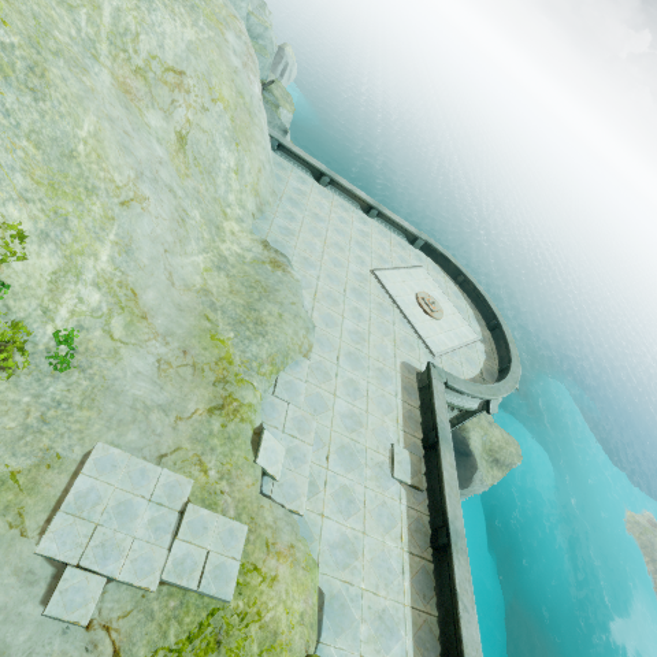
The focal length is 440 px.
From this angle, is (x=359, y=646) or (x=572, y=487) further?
(x=572, y=487)

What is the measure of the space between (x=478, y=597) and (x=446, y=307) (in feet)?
65.4

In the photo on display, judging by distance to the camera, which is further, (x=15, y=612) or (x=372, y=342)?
(x=372, y=342)

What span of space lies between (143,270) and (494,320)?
70.5 ft

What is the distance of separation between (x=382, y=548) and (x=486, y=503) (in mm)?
30001

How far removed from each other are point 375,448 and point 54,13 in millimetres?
16679

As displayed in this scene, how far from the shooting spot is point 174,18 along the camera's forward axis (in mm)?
16259

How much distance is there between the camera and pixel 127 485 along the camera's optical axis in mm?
9605

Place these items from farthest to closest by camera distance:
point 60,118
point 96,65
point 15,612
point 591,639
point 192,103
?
point 591,639, point 192,103, point 96,65, point 60,118, point 15,612

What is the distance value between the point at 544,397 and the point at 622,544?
1897 cm

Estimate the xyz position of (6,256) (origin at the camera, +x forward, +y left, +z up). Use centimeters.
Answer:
(965, 738, 166)

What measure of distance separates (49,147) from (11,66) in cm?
184

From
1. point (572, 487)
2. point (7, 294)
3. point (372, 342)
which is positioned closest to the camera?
point (7, 294)

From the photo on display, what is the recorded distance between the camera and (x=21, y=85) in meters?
10.0

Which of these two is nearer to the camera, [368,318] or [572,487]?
[368,318]

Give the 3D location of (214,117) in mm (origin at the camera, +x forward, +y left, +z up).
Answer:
(17788, 4788, 8862)

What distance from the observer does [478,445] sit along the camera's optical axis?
32261mm

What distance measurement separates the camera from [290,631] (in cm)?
1002

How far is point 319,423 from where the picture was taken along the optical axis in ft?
49.0

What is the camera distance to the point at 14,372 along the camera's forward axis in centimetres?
952

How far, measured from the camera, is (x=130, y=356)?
11.6m

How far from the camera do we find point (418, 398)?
62.5 ft

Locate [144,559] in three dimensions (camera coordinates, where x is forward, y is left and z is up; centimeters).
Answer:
(895, 377, -469)
